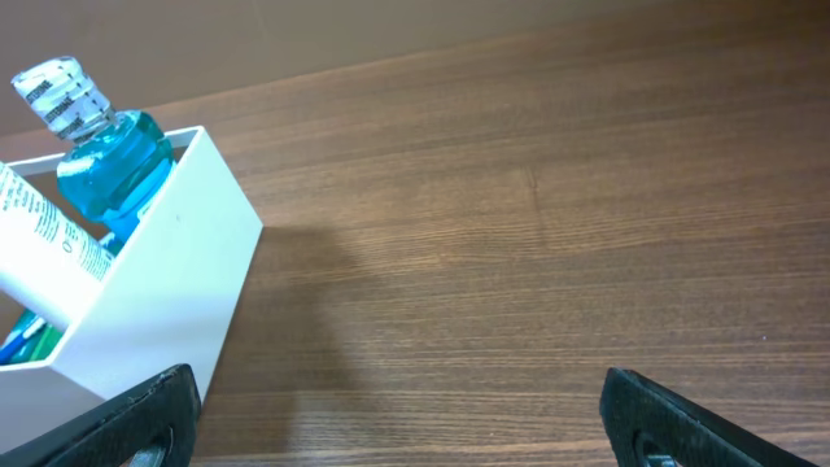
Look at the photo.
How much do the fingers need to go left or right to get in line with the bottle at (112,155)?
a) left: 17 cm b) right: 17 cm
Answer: a) left: 17 cm
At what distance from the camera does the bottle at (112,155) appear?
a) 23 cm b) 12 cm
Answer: a) 23 cm
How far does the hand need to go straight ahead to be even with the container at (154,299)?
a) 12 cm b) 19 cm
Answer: a) 12 cm
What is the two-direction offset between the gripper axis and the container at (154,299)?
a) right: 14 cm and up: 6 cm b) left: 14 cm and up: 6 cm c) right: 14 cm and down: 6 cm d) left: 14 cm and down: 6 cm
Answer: d) left: 14 cm and down: 6 cm
